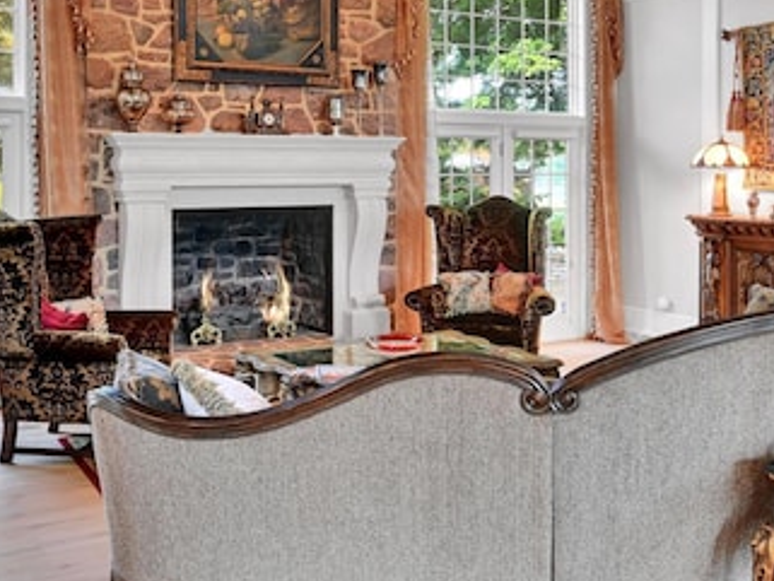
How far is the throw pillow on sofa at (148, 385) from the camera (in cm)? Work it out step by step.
Endpoints: (115, 367), (180, 397)
Physical size: about 19.5 cm
Size in pixels = sqrt((180 - 115)^2 + (397 - 367)^2) = 72 px
Focal length: about 950 px
Distance = focal length * physical size / size in pixels = 950 * 19.5 / 72 = 257.3 cm
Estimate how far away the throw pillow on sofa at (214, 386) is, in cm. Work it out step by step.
Endpoints: (171, 369), (270, 404)
Physical size: about 27.4 cm
Size in pixels = sqrt((270 - 171)^2 + (404 - 369)^2) = 105 px
Distance = focal length * physical size / size in pixels = 950 * 27.4 / 105 = 247.9 cm
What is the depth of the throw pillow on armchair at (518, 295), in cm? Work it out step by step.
Endpoints: (490, 286), (541, 286)
Physical size: about 29.5 cm
Size in pixels = 541 - 490 = 51 px
Distance = focal length * physical size / size in pixels = 950 * 29.5 / 51 = 549.5 cm
